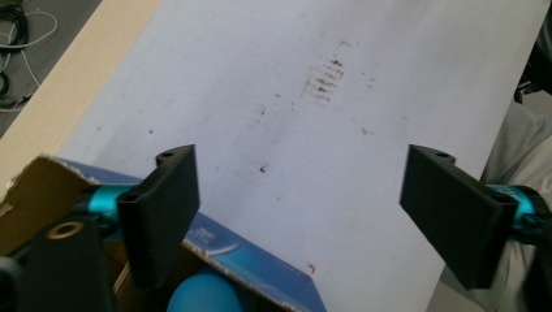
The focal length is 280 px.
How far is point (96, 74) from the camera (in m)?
0.398
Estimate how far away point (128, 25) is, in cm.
41.1
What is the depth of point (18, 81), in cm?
110.0
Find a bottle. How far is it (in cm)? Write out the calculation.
Location: (205, 293)
Edge pixels: (175, 291), (237, 291)
Apparent size = 237 - 175 = 62 px
True size ~ 4.2 cm
Depth = focal length * true size / apparent size = 280 * 4.2 / 62 = 19.0 cm
